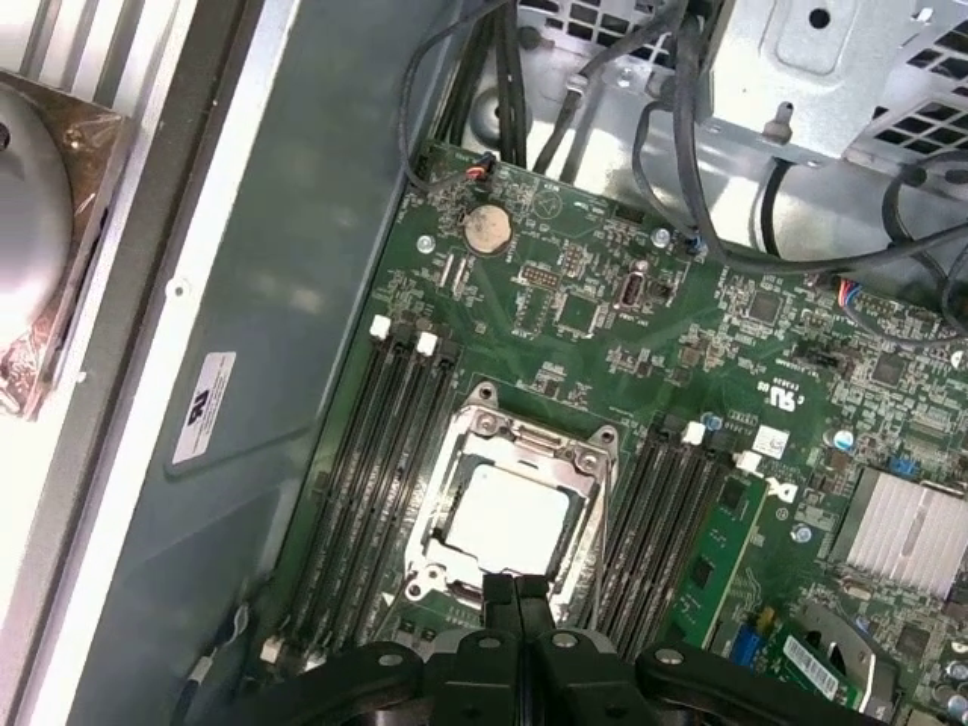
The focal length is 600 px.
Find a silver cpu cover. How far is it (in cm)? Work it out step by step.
Pixel: (516, 495)
Edge pixels: (429, 484), (595, 540)
Size in pixels = sqrt((595 - 429)^2 + (540 - 484)^2) = 175 px
Actual size: about 7.6 cm
Depth = focal length * actual size / size in pixels = 600 * 7.6 / 175 = 26.1 cm
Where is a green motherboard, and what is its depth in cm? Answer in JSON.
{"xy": [530, 294], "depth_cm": 26.0}
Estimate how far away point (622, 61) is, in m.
0.262
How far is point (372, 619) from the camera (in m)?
0.269
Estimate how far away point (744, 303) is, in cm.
25.5
